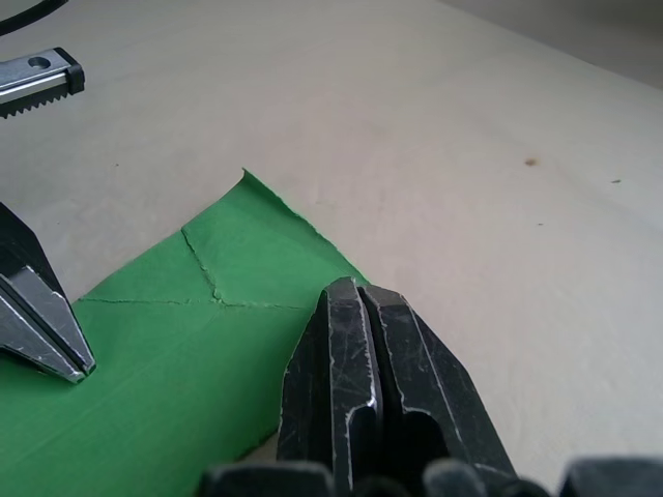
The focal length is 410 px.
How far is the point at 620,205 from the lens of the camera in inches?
4.24

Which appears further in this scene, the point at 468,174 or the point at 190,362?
the point at 468,174

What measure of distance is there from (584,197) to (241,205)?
0.103 m

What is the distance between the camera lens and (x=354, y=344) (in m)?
0.068

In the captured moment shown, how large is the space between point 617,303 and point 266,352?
0.082m

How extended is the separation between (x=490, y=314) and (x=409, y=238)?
0.030 meters

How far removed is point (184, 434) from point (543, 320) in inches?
3.30

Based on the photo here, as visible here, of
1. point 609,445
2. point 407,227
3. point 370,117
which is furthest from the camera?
point 370,117

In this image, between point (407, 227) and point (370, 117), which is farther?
point (370, 117)

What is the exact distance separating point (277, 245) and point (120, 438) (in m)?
0.062

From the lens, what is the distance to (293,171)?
5.40 inches

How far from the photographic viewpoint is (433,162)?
13.1 centimetres

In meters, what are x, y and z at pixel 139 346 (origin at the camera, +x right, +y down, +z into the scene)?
(-0.050, 0.026, 0.103)

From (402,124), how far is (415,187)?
3.3 centimetres

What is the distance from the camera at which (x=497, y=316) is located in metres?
0.093

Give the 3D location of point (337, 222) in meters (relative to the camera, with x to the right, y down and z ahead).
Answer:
(0.001, -0.007, 0.119)

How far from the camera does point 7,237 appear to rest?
10.0cm

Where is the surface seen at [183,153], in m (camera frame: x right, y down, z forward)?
(-0.058, -0.036, 0.159)

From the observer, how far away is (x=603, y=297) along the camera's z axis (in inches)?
3.62

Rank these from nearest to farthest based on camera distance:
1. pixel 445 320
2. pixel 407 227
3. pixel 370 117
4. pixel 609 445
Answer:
pixel 609 445
pixel 445 320
pixel 407 227
pixel 370 117

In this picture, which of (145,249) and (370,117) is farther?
(370,117)

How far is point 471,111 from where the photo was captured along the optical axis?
0.144 meters

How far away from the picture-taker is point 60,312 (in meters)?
0.097
